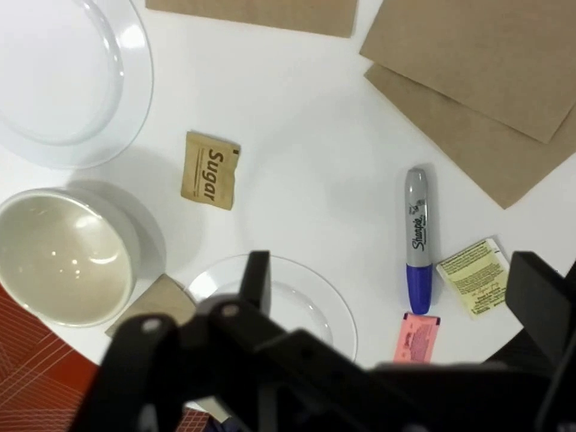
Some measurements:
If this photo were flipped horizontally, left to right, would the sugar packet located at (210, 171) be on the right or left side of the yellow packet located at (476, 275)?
right
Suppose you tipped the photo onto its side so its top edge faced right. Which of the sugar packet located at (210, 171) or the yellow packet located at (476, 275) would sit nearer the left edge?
the yellow packet
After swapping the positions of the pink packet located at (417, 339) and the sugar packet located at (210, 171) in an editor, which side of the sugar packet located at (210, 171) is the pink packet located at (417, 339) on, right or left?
left
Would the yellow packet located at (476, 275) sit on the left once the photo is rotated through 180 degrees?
yes
